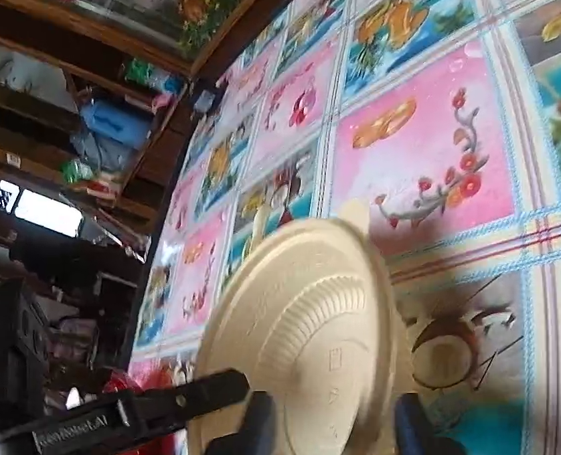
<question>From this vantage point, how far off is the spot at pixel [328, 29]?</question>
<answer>Approx. 16.7 inches.</answer>
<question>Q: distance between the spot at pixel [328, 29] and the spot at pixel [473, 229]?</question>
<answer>Approx. 13.6 inches.</answer>
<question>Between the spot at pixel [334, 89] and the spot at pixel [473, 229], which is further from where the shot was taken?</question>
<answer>The spot at pixel [334, 89].</answer>
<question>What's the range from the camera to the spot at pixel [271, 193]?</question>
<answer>Approx. 13.8 inches.</answer>
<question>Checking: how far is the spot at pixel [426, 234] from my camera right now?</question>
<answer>Approx. 7.3 inches.</answer>
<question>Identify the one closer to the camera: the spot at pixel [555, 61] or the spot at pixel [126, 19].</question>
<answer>The spot at pixel [555, 61].</answer>
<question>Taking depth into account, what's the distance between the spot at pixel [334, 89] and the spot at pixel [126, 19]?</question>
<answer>Approx. 60.0 inches.</answer>
